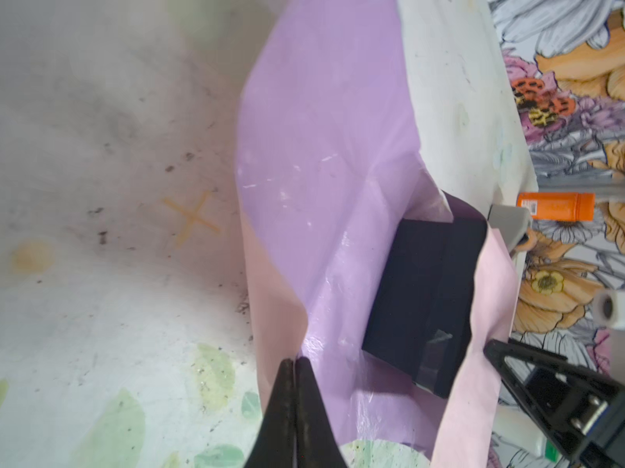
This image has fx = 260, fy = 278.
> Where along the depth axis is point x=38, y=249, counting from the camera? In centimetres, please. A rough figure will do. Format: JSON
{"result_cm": 10}
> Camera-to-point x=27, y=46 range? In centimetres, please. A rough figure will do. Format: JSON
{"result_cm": 9}
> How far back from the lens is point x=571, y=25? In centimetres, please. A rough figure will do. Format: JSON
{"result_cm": 42}
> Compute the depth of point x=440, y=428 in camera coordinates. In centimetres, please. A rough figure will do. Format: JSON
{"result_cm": 19}
